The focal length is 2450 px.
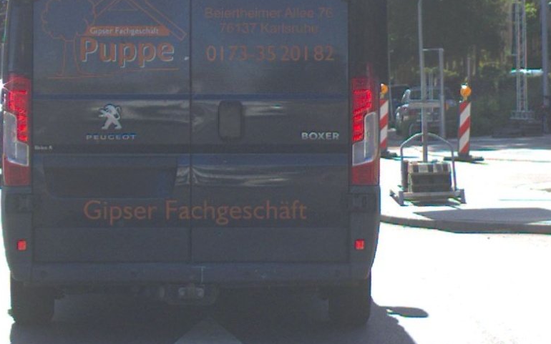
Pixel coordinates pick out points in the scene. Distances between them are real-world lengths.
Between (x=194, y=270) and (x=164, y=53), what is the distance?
112cm

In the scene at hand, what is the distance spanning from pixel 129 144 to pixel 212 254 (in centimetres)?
71

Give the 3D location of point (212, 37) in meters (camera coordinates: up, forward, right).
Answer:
(0.69, 12.66, -0.32)

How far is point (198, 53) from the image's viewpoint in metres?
12.6

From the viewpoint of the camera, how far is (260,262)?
12.7m

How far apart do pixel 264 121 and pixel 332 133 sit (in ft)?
1.18

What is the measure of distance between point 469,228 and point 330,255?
998cm

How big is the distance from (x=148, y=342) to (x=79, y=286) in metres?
0.74

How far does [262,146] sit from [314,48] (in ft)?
1.85

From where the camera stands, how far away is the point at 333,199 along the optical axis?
41.6 feet

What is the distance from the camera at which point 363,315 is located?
13370mm

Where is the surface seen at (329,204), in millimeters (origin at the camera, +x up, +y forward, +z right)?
(-170, 12681, 277)

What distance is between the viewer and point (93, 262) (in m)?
12.6

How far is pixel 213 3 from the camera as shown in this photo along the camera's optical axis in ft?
41.4

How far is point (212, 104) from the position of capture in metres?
12.6

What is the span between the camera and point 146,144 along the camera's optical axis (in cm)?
1262

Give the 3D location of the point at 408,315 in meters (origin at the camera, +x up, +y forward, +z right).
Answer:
(-0.85, 14.57, 0.79)

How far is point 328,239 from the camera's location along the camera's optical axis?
1269cm
